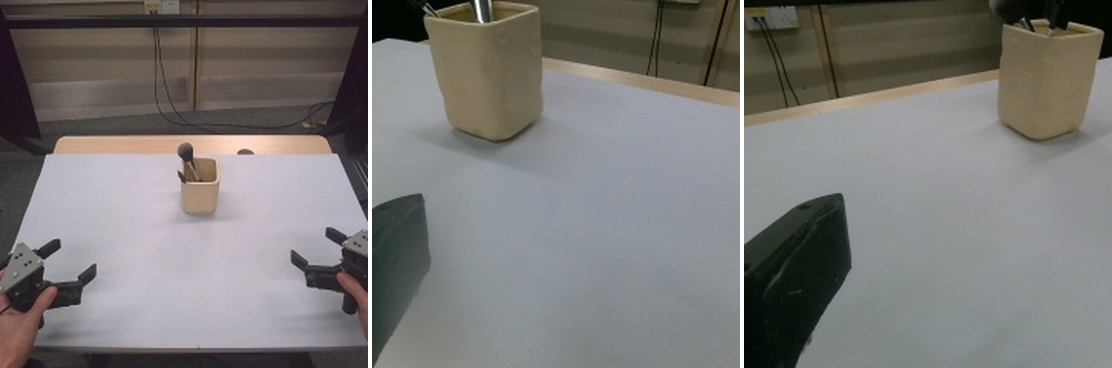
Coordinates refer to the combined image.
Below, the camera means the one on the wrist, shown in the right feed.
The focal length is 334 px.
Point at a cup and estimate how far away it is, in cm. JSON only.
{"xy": [1046, 79], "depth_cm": 31.9}
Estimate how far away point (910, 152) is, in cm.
33.9
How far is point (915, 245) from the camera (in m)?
0.234
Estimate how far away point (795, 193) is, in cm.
27.7
